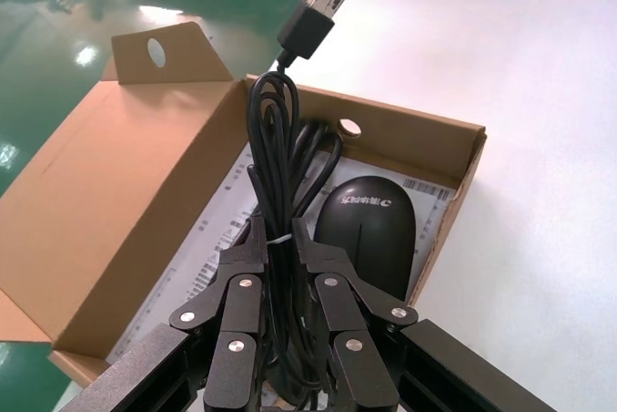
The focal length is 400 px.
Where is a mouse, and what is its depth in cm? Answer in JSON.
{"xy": [367, 229], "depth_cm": 23.6}
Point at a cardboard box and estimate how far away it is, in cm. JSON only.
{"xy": [448, 147], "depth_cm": 24.4}
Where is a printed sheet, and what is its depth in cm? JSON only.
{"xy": [220, 229], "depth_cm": 30.7}
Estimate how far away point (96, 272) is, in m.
0.260
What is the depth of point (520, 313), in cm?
22.3
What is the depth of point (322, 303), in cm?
11.0
